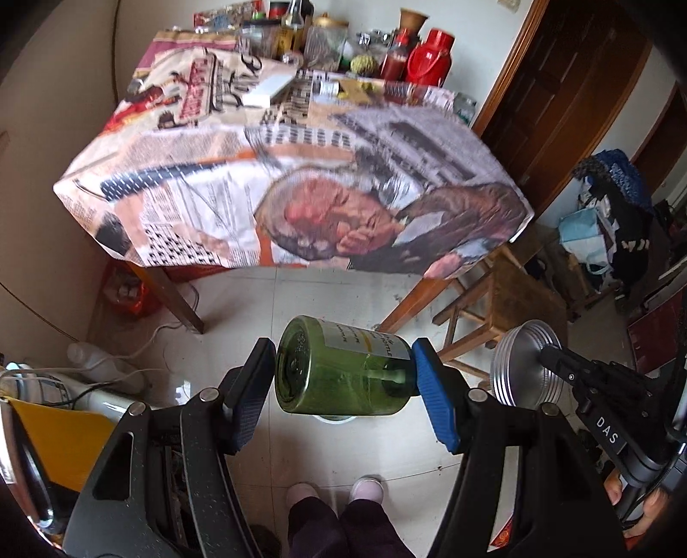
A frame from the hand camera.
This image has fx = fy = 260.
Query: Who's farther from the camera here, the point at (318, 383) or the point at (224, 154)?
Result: the point at (224, 154)
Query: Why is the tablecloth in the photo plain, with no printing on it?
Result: The tablecloth is not plain, as it is printed with text and pictures, including a large image of a man.
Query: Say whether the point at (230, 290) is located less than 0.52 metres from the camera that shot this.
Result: no
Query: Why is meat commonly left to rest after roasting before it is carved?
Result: Resting allows the meat to retain more of its juices when it is carved.
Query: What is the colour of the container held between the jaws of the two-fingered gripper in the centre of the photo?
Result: Translucent green
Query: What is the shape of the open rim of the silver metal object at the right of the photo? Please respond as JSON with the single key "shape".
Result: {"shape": "round"}
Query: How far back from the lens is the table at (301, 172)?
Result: 0.275 metres
